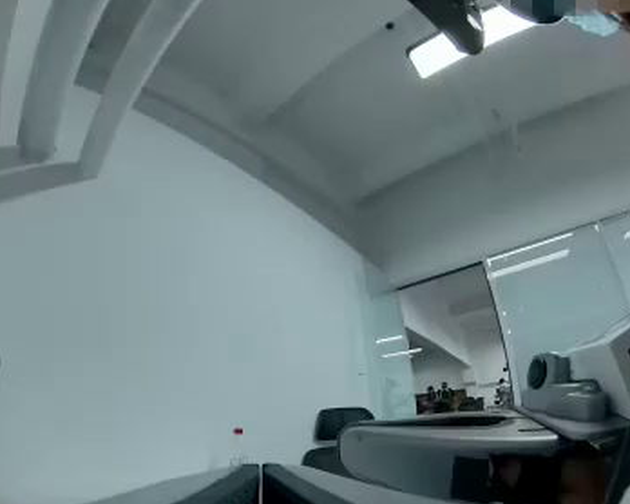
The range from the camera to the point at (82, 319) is 0.63 meters.
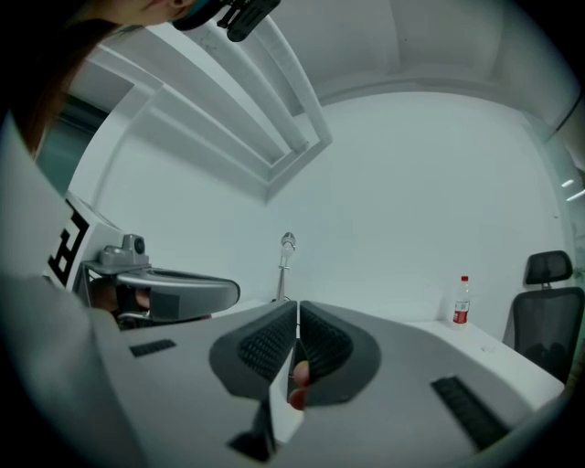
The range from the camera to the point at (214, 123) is 0.67 meters.
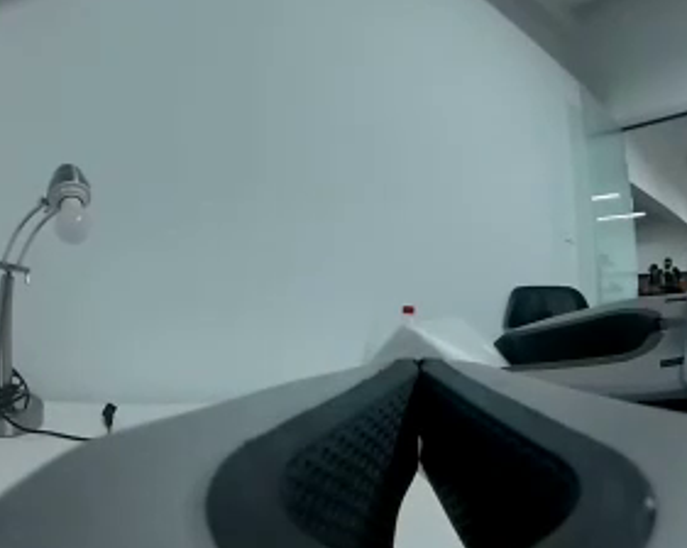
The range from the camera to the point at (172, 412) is 0.73 meters.
